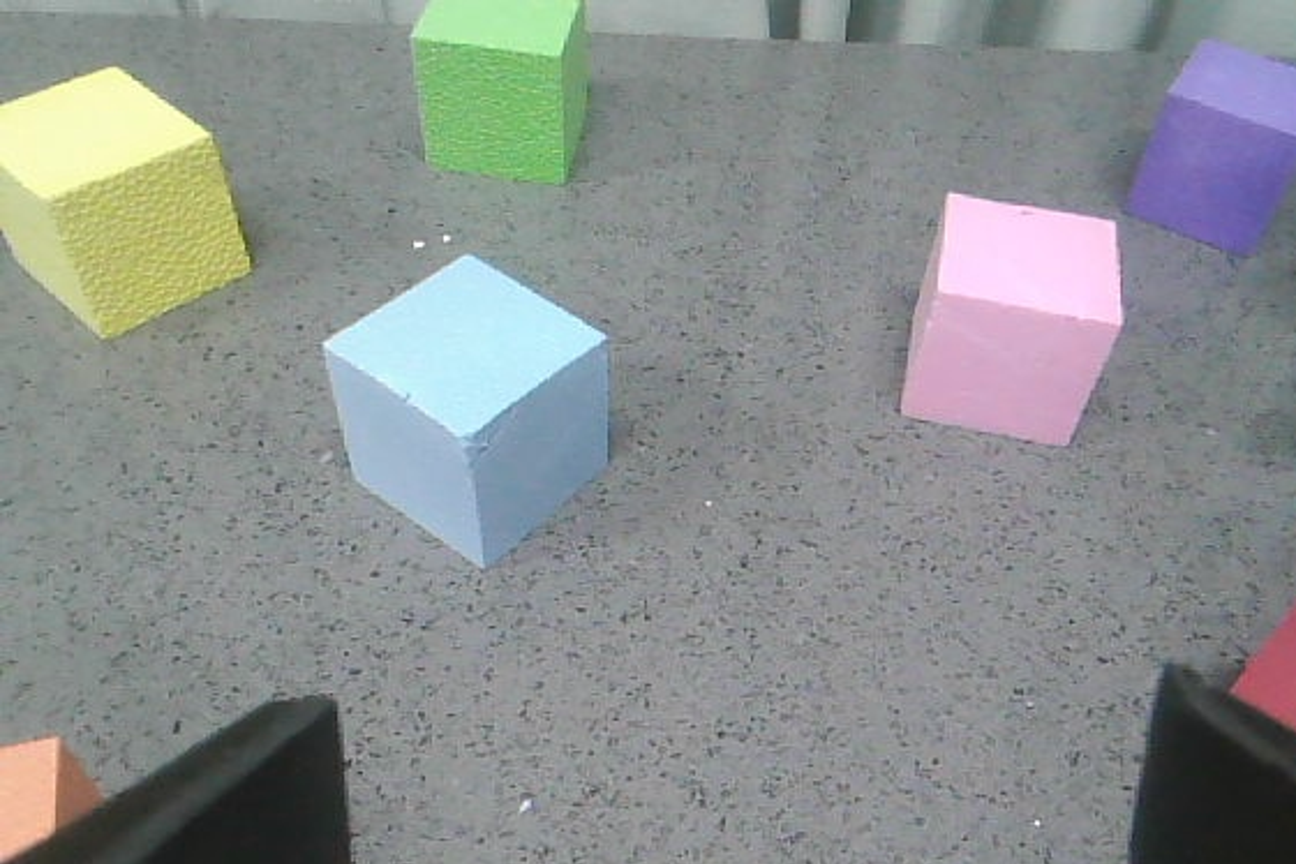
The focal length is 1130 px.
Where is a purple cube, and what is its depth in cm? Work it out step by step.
Location: (1234, 128)
Edges: (1161, 118), (1294, 171)
Apparent size = √((1294 - 1161)² + (171 - 118)²) = 143 px
True size ≈ 5.8 cm
Distance from the camera = focal length · true size / apparent size = 1130 · 5.8 / 143 = 45.8 cm
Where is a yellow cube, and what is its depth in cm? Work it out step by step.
Location: (116, 195)
Edges: (71, 82), (153, 315)
Apparent size = √((153 - 71)² + (315 - 82)²) = 247 px
True size ≈ 8.5 cm
Distance from the camera = focal length · true size / apparent size = 1130 · 8.5 / 247 = 38.9 cm
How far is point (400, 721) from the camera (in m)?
0.321
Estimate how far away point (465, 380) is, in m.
0.327
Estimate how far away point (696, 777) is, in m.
0.318
